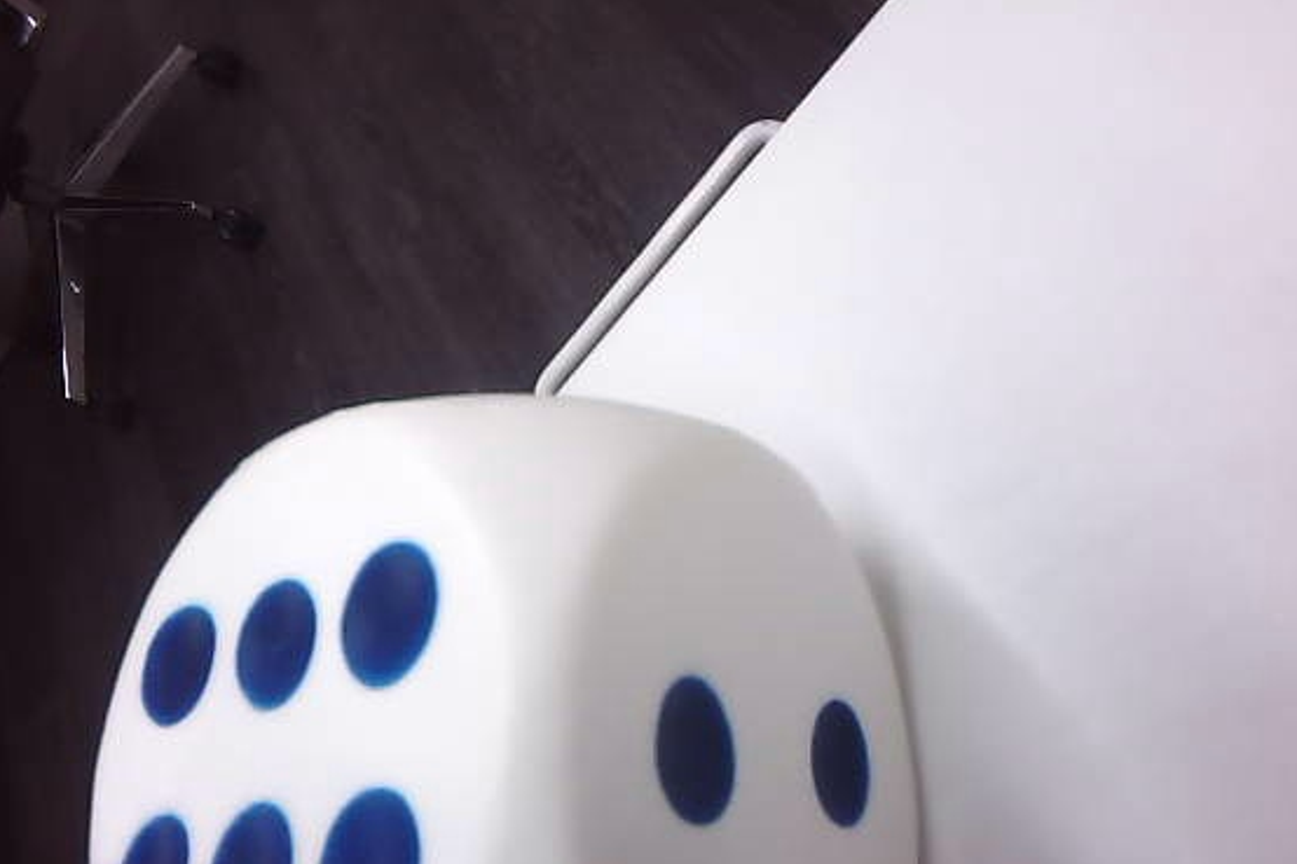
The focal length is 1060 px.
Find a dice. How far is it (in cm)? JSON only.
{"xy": [504, 745], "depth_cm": 10.1}
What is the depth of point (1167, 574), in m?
0.144
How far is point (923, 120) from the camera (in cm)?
18.6
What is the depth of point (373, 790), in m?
0.109
